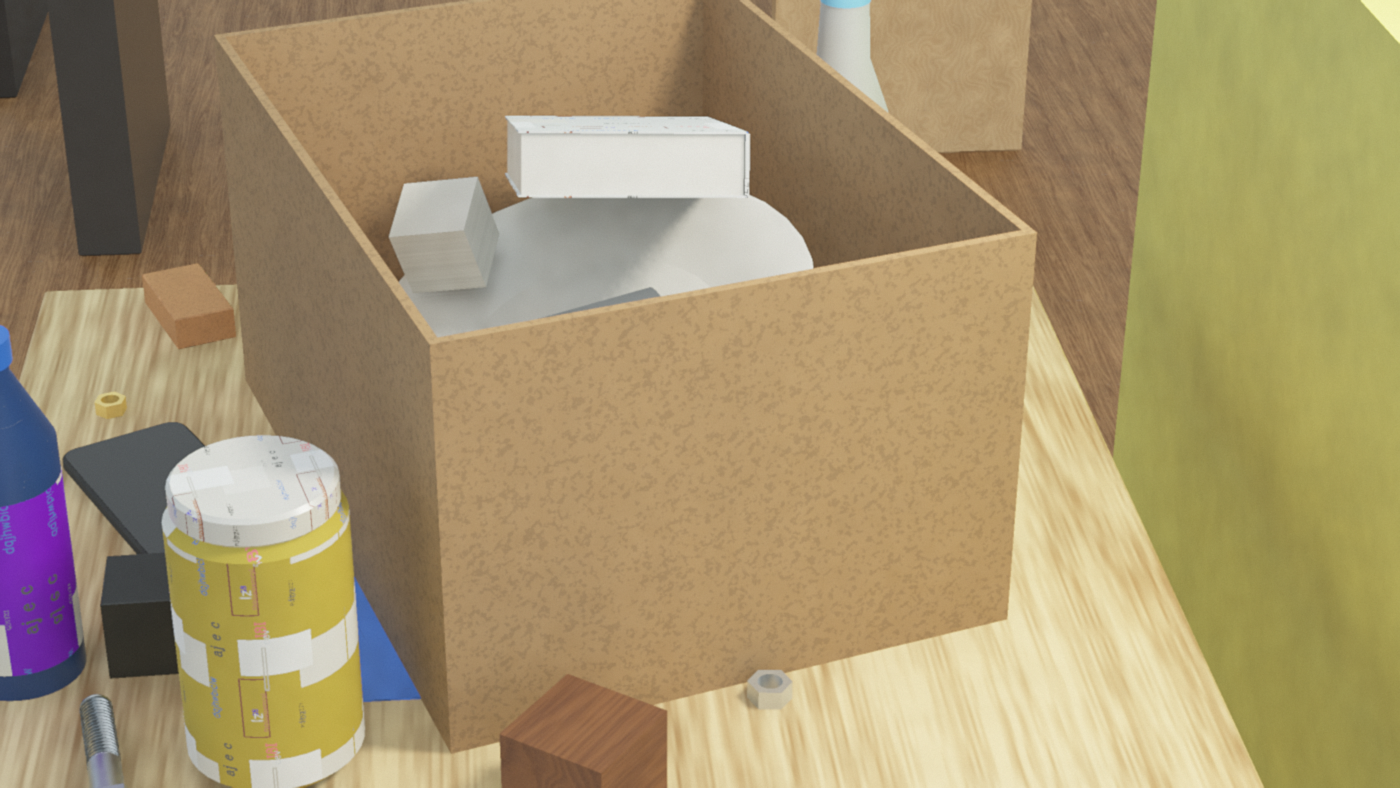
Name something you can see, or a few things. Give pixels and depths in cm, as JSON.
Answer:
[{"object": "bolt", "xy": [101, 743], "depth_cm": 119.2}, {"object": "nut", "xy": [110, 405], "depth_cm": 149.5}]

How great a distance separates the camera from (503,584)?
1.185 m

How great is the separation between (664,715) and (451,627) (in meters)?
0.109

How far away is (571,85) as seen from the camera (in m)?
1.530

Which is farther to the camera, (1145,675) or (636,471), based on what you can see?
(1145,675)

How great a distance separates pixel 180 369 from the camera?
5.091 feet

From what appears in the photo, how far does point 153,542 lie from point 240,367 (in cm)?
21.2

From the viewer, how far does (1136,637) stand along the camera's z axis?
4.287 ft

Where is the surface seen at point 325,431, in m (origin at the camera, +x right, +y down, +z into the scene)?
(-0.197, 0.020, 1.351)

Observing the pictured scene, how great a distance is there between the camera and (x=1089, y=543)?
138.5 cm

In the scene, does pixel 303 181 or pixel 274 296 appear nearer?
pixel 303 181

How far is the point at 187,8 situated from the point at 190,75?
0.999 feet

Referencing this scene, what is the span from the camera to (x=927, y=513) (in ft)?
4.155

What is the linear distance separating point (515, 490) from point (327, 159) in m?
0.395

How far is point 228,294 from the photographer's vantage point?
1.640m

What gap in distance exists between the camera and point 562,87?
5.015 feet

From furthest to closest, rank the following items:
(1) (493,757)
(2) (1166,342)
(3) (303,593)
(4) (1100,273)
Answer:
(4) (1100,273) > (2) (1166,342) > (1) (493,757) > (3) (303,593)

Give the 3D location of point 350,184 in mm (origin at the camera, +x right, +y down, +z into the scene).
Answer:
(-205, -123, 1503)
